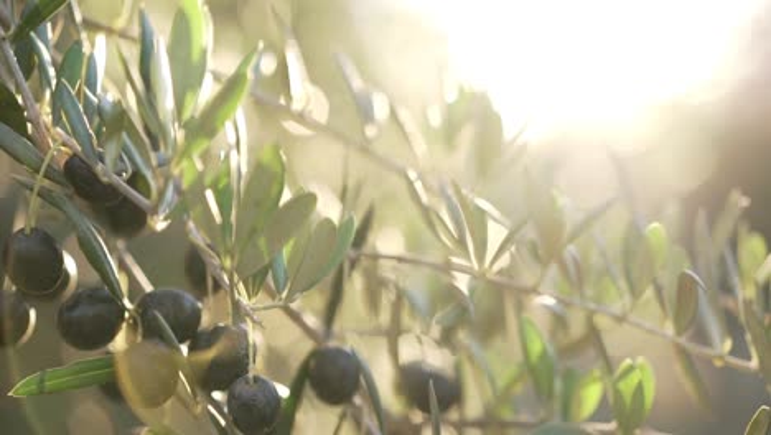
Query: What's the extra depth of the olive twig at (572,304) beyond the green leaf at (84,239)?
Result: 15.3 centimetres
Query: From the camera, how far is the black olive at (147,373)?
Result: 47.6 centimetres
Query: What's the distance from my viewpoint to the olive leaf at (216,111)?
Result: 46.7 centimetres
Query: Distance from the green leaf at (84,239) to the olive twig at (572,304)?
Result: 21.1 centimetres
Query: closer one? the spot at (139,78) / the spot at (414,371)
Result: the spot at (139,78)
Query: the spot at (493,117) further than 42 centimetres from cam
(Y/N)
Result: Y
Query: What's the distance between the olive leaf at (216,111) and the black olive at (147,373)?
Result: 7.1 centimetres
